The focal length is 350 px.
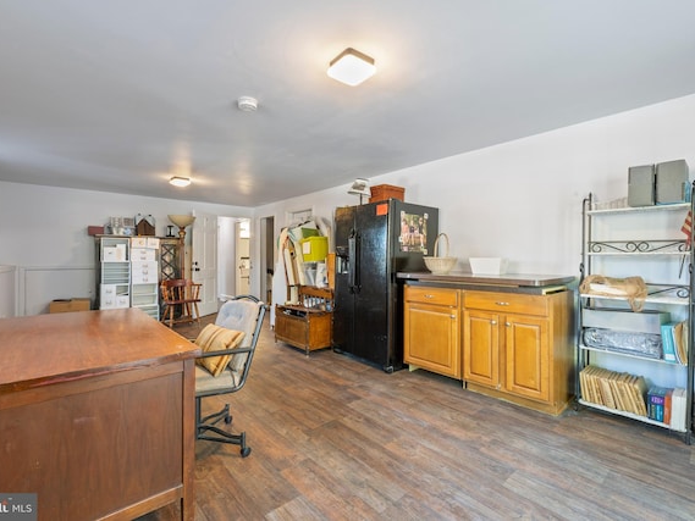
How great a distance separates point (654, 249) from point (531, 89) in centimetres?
158

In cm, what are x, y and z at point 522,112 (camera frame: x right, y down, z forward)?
(145, -123, 289)

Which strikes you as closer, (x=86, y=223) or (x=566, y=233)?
(x=566, y=233)

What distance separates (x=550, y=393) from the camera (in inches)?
106

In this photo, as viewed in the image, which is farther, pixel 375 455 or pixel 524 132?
pixel 524 132

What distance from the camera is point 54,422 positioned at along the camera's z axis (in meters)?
1.27

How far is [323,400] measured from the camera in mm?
3007

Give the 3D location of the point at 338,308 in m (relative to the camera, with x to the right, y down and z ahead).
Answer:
(-0.11, 0.61, 4.44)

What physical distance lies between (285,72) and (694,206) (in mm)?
2873

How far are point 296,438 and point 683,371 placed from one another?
2.91 metres

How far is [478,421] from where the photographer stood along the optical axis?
8.71ft

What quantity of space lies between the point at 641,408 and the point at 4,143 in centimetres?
627

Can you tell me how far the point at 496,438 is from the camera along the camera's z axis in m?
2.41

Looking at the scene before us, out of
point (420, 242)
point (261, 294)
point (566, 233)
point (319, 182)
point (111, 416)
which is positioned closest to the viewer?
point (111, 416)

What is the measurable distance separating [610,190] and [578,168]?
0.32 metres

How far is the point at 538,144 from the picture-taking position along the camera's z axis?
338 centimetres

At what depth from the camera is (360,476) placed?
1986mm

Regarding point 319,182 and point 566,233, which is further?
point 319,182

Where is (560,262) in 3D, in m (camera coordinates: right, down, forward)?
(1.98, 0.02, 3.26)

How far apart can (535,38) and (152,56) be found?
222cm

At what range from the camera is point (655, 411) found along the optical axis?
249 cm

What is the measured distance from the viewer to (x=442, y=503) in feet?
5.83

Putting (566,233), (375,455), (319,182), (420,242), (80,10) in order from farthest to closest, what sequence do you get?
(319,182)
(420,242)
(566,233)
(375,455)
(80,10)
